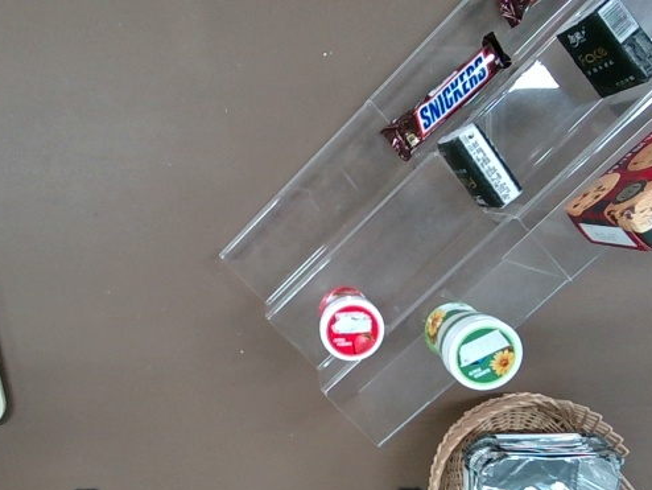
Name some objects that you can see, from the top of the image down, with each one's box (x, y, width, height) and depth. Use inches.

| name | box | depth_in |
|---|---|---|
| small black box | [438, 124, 83, 83] | 16.9 |
| red and white container | [319, 287, 65, 74] | 17.1 |
| green and white container | [425, 302, 98, 89] | 14.6 |

